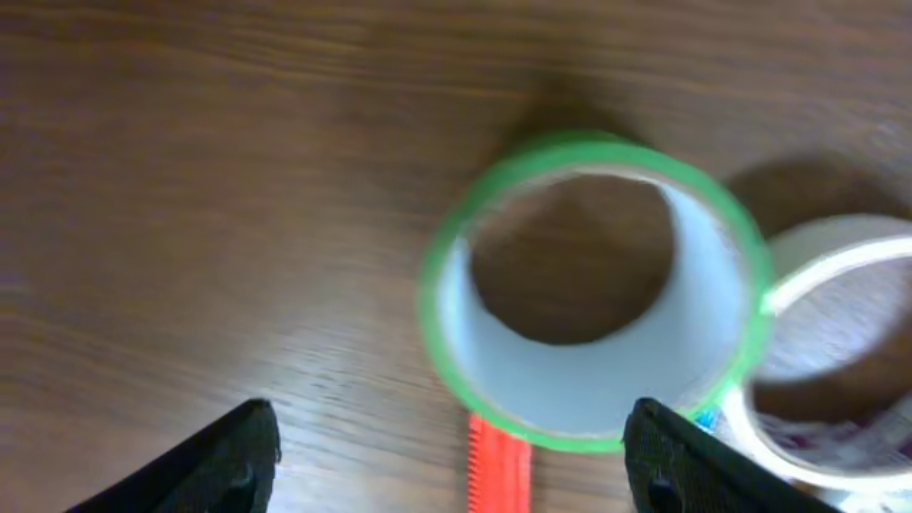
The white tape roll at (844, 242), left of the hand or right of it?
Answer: right
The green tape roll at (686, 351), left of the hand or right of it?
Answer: right
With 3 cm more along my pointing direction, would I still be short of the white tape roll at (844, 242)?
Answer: yes
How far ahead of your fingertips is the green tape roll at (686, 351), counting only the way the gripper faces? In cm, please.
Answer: 4.1
